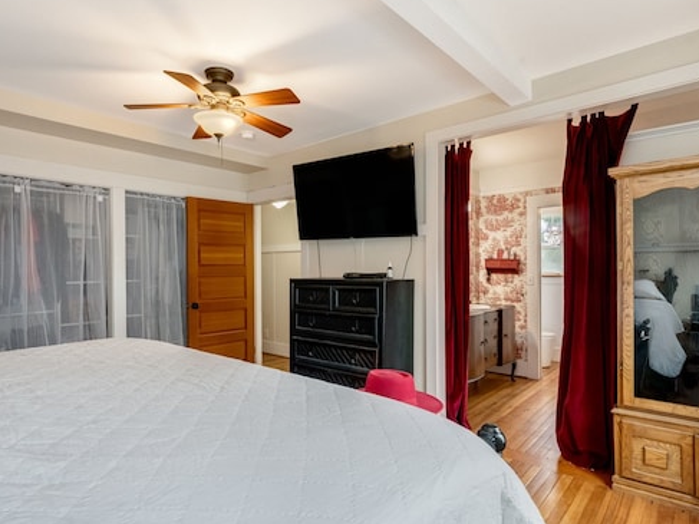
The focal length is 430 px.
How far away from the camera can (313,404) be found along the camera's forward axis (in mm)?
1247

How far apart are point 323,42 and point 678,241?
226 cm

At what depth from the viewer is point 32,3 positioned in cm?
195

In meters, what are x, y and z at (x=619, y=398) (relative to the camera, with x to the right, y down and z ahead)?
(1.56, 0.80, 2.58)

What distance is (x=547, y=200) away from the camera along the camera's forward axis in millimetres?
4934

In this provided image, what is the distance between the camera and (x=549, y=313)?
19.1 feet

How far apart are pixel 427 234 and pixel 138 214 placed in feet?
8.77

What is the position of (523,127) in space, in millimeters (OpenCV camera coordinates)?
(1172, -913, 3055)

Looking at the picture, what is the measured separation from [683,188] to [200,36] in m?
2.72

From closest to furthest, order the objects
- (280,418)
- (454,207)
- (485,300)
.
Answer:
(280,418), (454,207), (485,300)

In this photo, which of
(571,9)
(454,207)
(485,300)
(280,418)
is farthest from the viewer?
(485,300)

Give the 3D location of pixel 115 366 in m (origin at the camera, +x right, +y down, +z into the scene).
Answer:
(-0.94, 0.42, 1.65)

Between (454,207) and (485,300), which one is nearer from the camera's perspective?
(454,207)

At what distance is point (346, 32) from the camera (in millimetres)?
2314

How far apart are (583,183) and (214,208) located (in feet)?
10.8

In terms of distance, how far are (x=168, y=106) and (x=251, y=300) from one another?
262 cm

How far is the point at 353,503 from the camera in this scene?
0.74 metres

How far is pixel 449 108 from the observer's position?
3318 millimetres

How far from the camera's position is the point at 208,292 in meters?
4.33

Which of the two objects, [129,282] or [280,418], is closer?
[280,418]

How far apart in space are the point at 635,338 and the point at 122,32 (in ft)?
10.7

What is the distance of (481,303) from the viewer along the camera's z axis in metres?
5.26

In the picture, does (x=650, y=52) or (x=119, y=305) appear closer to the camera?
(x=650, y=52)
